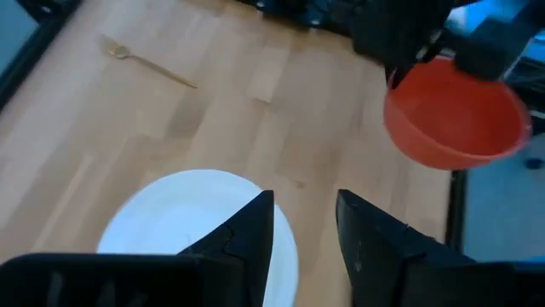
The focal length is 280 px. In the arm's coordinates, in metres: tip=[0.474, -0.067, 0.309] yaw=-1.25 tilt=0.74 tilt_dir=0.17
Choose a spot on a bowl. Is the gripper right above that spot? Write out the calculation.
Bowl: at (456, 111)
Spot straight below the gripper: (253, 249)
Gap right in the picture: about 0.242 m
Gap up in the picture: about 0.157 m
Picture right, in the arm's axes = (cos(yaw), sin(yaw)) = (cos(-1.25), sin(-1.25)) = (0.315, -0.949)
Picture up, in the arm's axes = (-sin(yaw), cos(yaw)) = (0.949, 0.315)
Move = gap right * picture right + gap up * picture up = 0.242 * (0.315, -0.949) + 0.157 * (0.949, 0.315) = (0.225, -0.180) m
Target = tip + move = (0.474, -0.067) + (0.225, -0.180) = (0.699, -0.247) m
Distance to move = sqrt(0.225^2 + (-0.180)^2) = 0.288 m
Lined up (within 0.02 m)? 0.288 >= 0.02, so no
